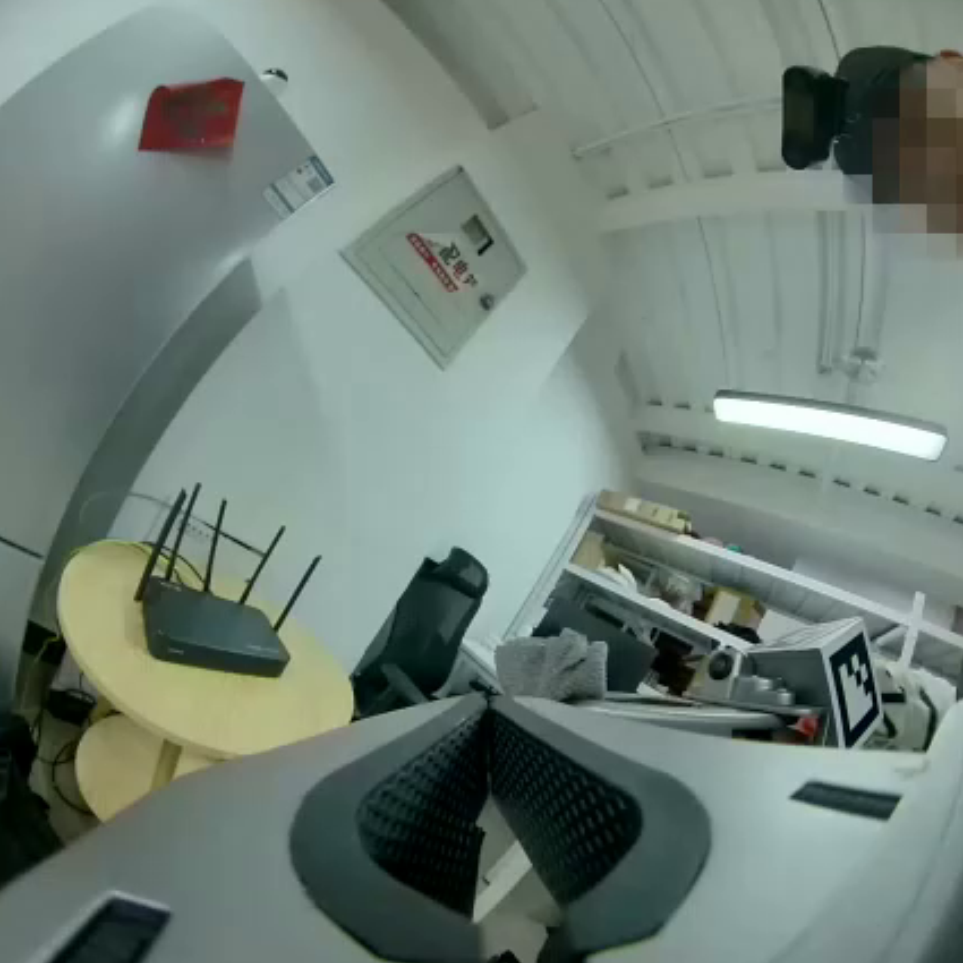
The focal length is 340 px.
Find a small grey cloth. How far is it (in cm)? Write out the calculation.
Pixel: (565, 667)
Endpoints: (497, 666), (606, 666)
Size in the image = 606 - 497 = 109 px
True size ≈ 5.3 cm
Depth = focal length × true size / size in the image = 340 × 5.3 / 109 = 16.5 cm
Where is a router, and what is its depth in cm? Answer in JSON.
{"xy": [191, 626], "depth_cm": 42.3}
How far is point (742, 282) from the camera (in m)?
1.396
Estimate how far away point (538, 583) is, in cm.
226.8
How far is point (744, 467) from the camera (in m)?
2.534
